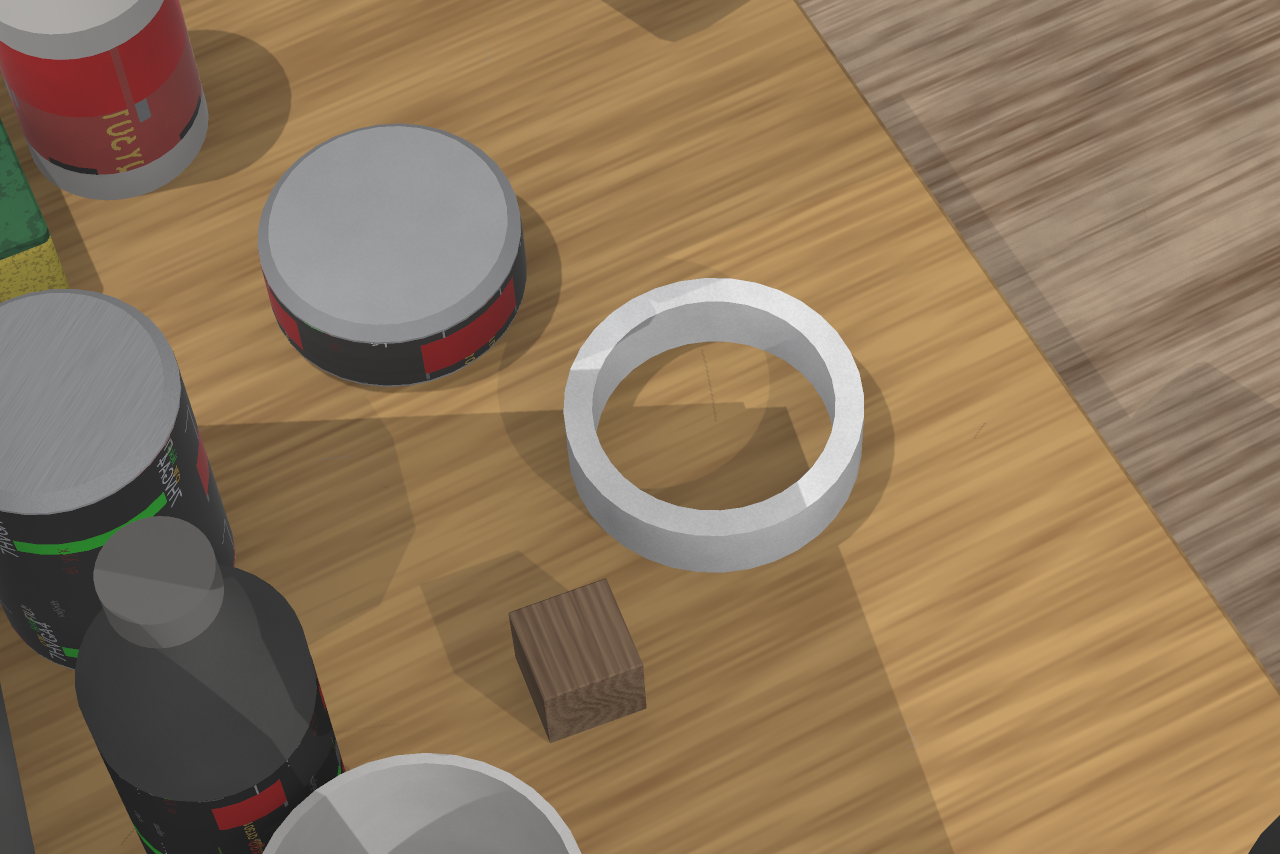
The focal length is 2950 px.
[request] Figure out whether the can at (393, 254) or the point at (267, 770) is nearer the camera.
[reply] point at (267, 770)
[request] In this picture, how far from the camera is the cube at (578, 660) in centimeters? Just the number.
[reply] 86.8
[request] Give me the depth of the point at (572, 313). Report lengths in centimeters. Just the number.
[reply] 96.7
[request] At what distance from the camera does the point at (545, 298) appear in centimeters? Just the number.
[reply] 97.0
[request] Check: the point at (318, 666) nearer than 60 centimeters to camera? Yes or no?
[reply] no
